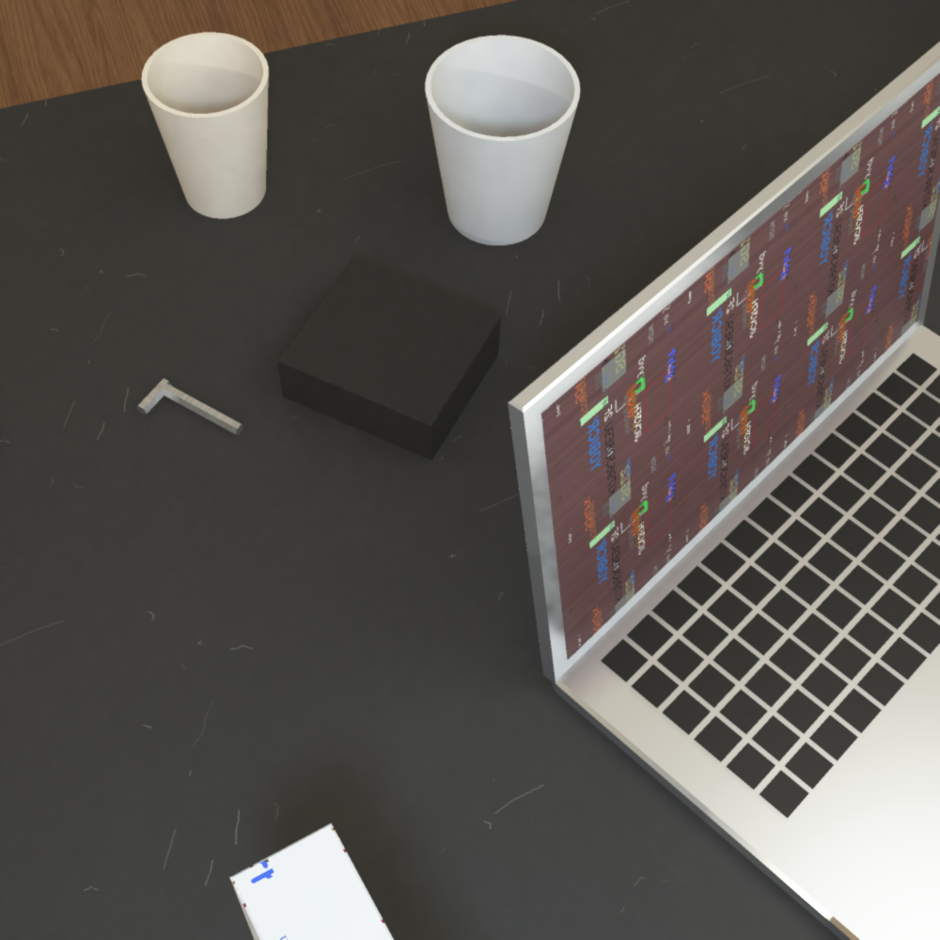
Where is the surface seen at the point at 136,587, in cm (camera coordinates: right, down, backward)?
(-16.7, 5.9, -70.7)

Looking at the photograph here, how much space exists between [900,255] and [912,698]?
22.4cm

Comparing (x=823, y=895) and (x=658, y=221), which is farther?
(x=658, y=221)

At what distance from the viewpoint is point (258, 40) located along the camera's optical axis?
6.902 feet

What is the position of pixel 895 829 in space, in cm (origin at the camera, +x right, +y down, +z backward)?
(19.0, 16.1, -63.2)

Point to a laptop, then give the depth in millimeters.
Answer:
[768, 523], 719 millimeters

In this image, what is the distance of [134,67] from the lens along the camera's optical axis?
6.781ft

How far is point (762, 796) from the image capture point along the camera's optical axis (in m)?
0.639

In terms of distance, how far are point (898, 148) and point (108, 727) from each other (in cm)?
45.7

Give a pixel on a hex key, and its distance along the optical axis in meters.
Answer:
(188, 403), 0.763 meters

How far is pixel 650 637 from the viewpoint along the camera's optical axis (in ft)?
2.237

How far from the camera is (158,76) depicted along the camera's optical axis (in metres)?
0.800

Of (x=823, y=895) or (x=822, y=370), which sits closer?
(x=823, y=895)

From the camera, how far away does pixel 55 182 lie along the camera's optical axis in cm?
86.0

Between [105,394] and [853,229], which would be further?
[105,394]

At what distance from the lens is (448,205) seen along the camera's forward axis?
83.4 centimetres

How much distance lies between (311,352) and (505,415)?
0.361 feet

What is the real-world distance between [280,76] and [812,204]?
427 millimetres

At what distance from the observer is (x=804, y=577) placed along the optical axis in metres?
0.702
